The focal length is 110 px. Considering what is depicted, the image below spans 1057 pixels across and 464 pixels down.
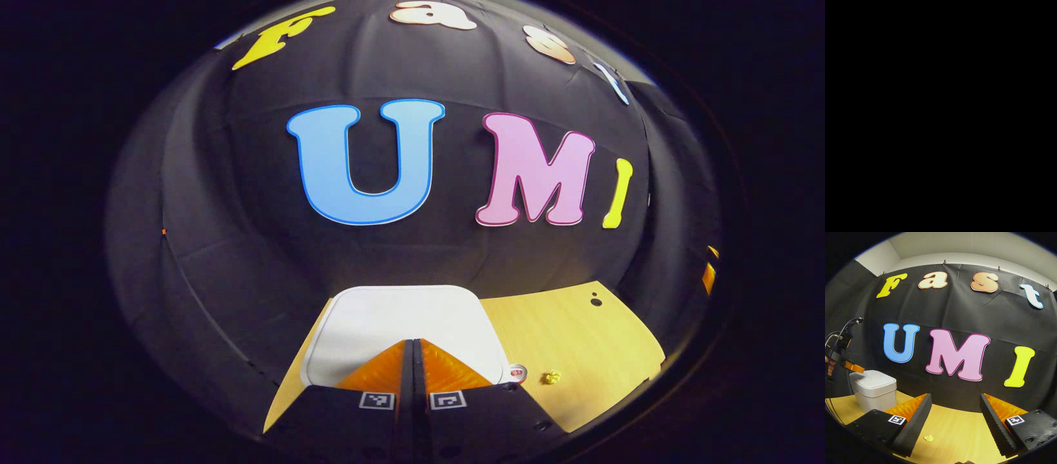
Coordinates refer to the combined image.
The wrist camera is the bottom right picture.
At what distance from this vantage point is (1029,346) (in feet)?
1.446

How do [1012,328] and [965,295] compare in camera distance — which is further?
[965,295]

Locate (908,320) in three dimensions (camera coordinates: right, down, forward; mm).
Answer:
(-228, -216, 660)

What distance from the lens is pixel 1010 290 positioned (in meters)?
0.503

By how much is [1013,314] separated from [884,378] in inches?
32.82

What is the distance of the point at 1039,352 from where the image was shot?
16.44 inches

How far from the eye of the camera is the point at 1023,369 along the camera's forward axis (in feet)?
1.479

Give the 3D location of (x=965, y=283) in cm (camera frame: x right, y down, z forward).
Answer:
(16.0, -53.1, 58.4)

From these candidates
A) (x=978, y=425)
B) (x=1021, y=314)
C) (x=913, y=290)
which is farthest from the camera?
(x=913, y=290)

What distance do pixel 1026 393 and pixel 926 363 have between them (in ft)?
2.330

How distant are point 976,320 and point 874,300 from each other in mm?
947

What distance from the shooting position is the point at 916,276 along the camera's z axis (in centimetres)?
67.2

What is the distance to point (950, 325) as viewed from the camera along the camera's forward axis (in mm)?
575

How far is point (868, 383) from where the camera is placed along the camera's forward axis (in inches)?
12.67

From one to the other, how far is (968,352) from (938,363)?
190 millimetres

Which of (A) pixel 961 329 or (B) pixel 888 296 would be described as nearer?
(A) pixel 961 329

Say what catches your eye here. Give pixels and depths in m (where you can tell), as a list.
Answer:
- bin (873, 390): 0.312 m
- counter (955, 438)
- paper ball (929, 438)

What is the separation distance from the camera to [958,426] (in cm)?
41.6
